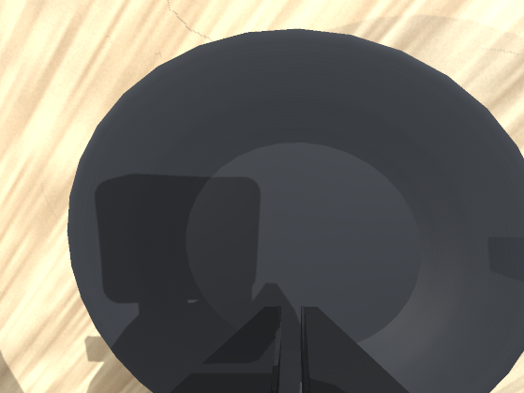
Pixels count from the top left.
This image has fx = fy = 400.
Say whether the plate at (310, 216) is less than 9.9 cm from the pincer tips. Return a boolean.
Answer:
True
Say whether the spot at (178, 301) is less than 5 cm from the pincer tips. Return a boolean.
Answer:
False
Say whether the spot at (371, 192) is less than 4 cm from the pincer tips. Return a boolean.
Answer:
False
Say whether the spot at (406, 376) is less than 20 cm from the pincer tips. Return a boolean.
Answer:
True
